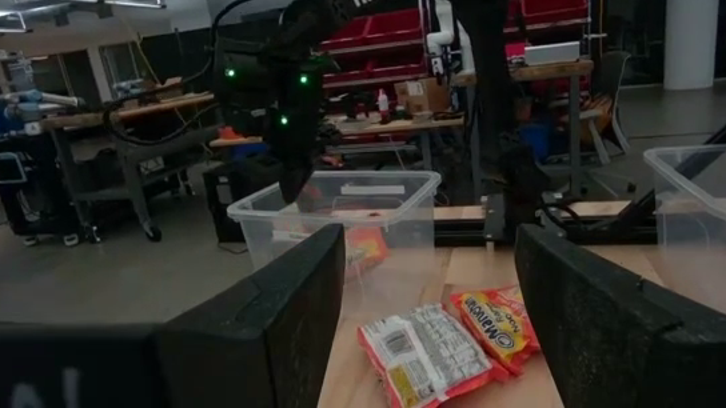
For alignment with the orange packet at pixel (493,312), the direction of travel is right.
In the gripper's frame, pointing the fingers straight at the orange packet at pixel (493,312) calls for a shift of 9.1 cm right and 24.8 cm down.
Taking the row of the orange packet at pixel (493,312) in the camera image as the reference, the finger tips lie above it.
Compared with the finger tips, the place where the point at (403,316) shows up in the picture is lower.
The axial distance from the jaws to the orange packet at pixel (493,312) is 29.2 cm.
